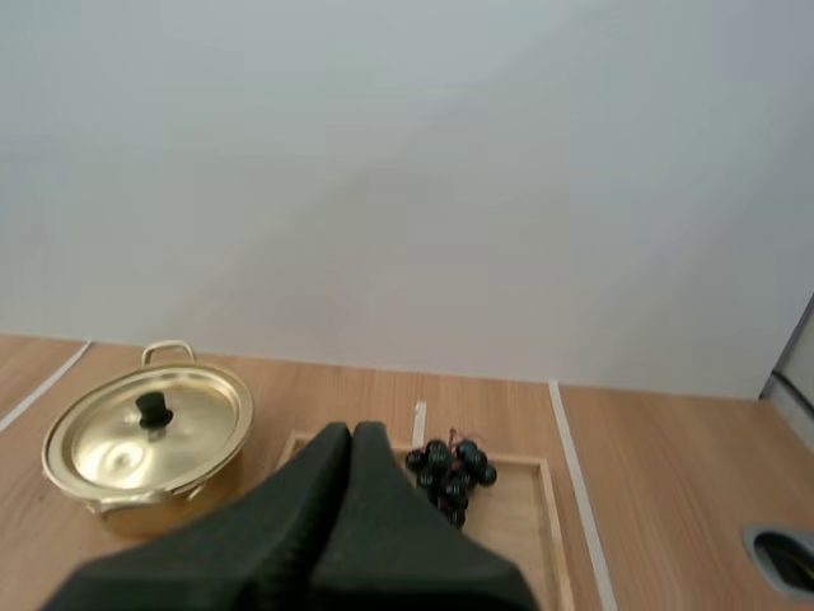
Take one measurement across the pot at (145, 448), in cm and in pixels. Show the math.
Actual size ≈ 16.1 cm
Opposite edges: (84, 502), (242, 382)
Apparent size = √((242 − 84)² + (502 − 382)²) = 198 px
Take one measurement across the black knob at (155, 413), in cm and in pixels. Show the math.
Actual size ≈ 3.2 cm
Opposite edges: (151, 392), (158, 428)
Apparent size = √((158 − 151)² + (428 − 392)²) = 37 px
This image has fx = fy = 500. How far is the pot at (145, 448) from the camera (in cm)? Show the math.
Depth = focal length × actual size / apparent size = 500 × 16.1 / 198 = 40.7 cm
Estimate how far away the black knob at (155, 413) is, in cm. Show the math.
Depth = focal length × actual size / apparent size = 500 × 3.2 / 37 = 43.2 cm
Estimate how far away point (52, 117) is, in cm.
50.1
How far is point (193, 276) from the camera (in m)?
0.592
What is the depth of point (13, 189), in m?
0.549
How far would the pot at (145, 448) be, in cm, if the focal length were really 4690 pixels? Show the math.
Depth = focal length × actual size / apparent size = 4690 × 16.1 / 198 = 381.4 cm
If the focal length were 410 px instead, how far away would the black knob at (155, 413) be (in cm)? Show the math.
Depth = focal length × actual size / apparent size = 410 × 3.2 / 37 = 35.5 cm
